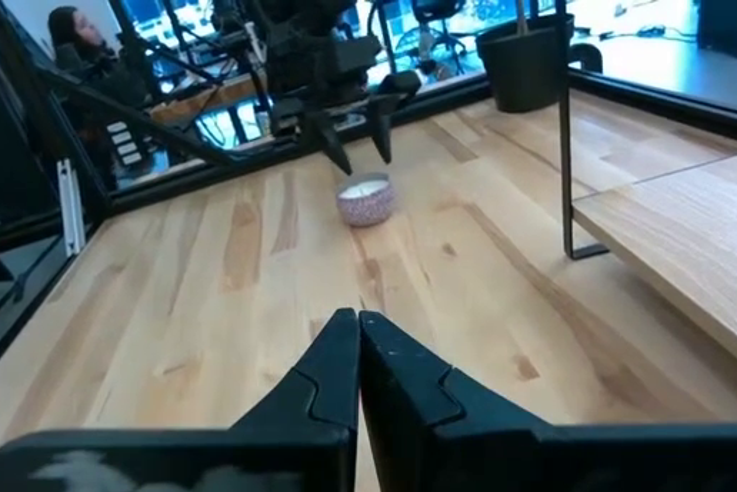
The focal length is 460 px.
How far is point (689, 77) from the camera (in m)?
2.686
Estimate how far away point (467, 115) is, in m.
0.675
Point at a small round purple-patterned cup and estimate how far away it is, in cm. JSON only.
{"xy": [363, 192], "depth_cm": 46.5}
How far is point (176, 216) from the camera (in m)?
0.666
